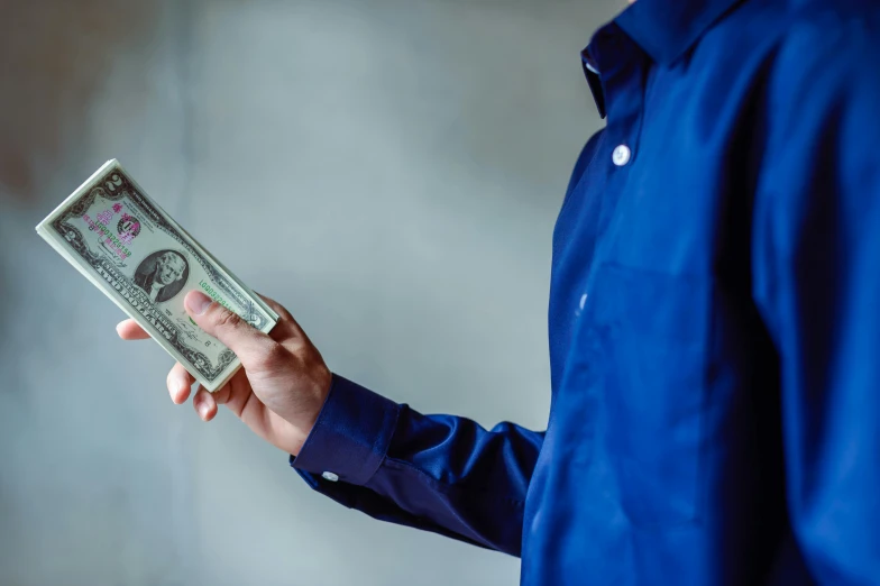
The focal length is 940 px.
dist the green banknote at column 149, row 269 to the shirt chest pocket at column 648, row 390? 401 millimeters
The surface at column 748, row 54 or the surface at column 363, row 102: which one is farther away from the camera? the surface at column 363, row 102
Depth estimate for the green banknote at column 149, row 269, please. 692 millimeters
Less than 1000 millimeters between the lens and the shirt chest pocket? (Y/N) Y
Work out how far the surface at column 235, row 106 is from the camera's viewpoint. 833 millimeters
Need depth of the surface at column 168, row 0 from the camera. 804 millimeters
